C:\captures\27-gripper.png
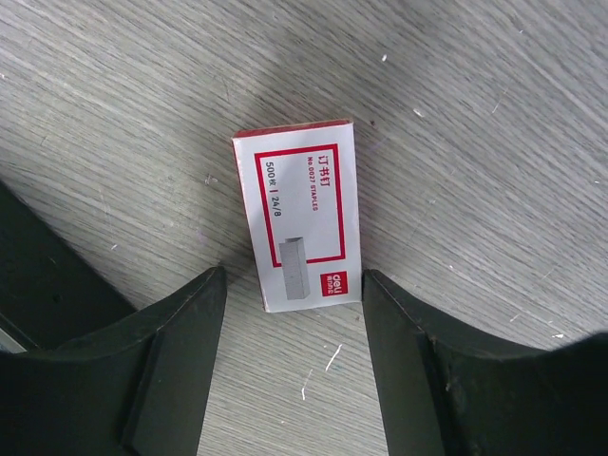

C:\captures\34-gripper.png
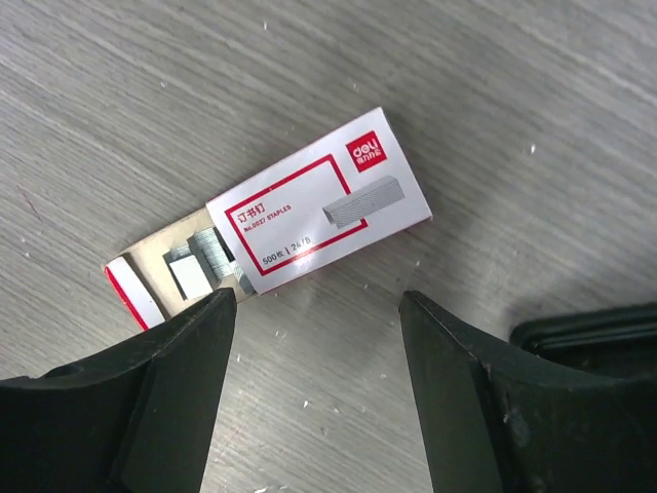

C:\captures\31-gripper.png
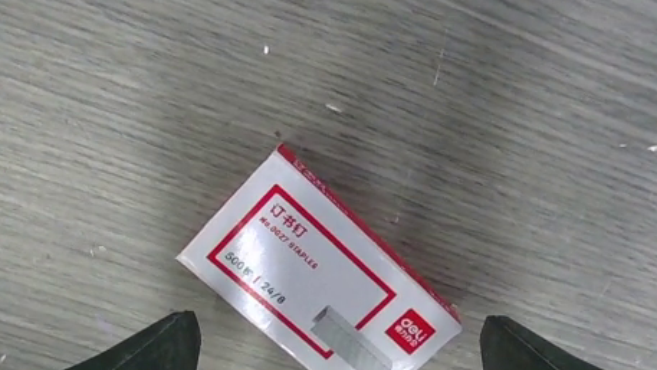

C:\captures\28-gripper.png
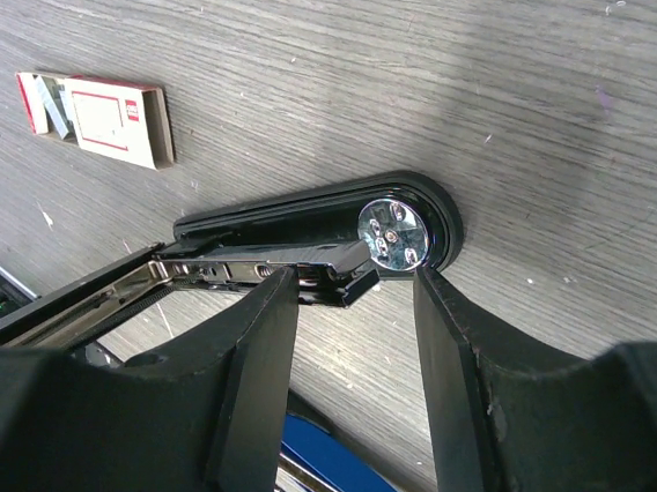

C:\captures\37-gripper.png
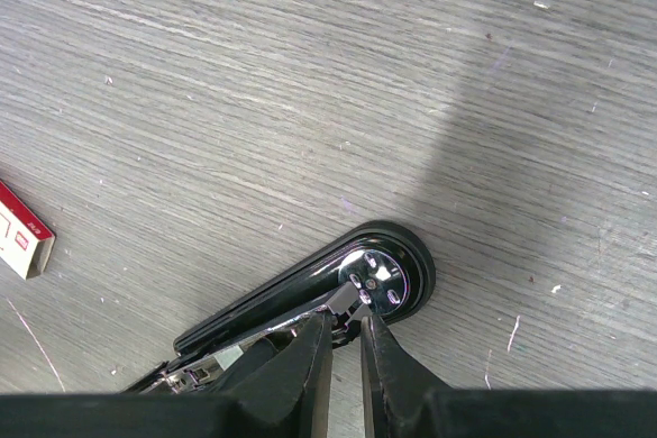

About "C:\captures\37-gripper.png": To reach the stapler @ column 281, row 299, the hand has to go left.
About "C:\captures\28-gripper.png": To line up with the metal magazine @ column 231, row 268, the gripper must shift left.
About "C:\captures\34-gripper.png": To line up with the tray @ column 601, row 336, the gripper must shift right.
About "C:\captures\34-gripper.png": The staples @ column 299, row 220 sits 14 centimetres from the camera.
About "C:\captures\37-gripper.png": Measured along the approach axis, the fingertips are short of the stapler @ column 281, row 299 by 3 centimetres.
